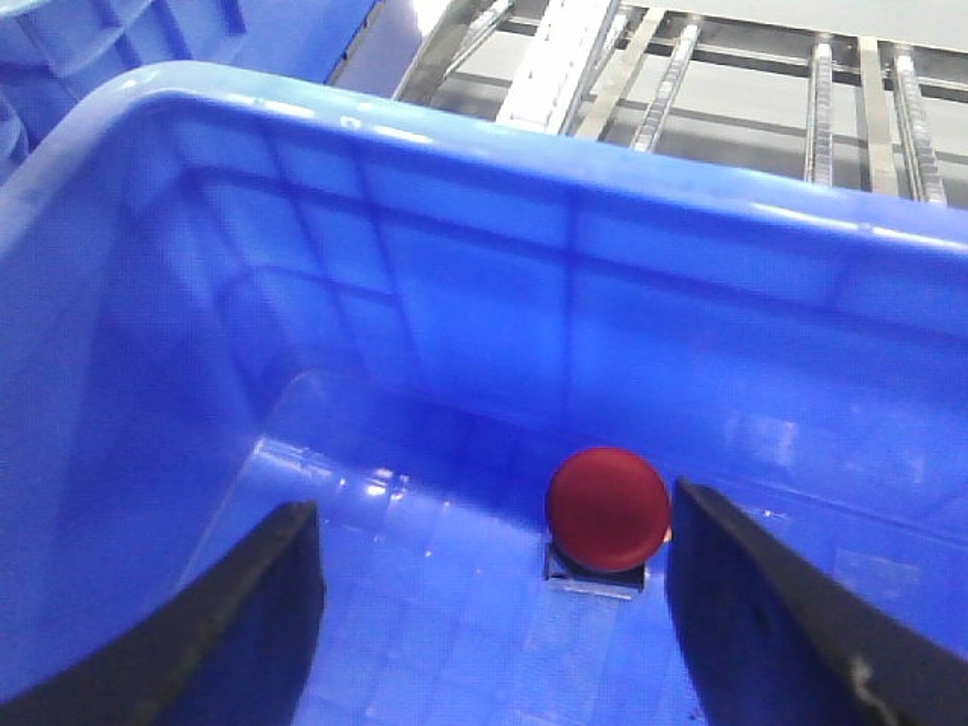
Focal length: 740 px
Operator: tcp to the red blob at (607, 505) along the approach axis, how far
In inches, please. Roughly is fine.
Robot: 4in ahead.
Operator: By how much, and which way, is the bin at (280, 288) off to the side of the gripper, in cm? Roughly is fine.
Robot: Should be 8cm left.
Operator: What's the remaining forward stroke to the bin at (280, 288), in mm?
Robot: About 176mm.
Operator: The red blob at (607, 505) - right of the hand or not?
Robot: Yes
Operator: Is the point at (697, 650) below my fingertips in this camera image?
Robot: Yes.
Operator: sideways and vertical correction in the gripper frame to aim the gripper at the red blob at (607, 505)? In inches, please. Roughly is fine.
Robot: It's 1in right and 2in down in the gripper's frame.
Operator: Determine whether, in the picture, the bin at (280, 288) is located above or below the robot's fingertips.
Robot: The bin at (280, 288) appears above the robot's fingertips in the picture.
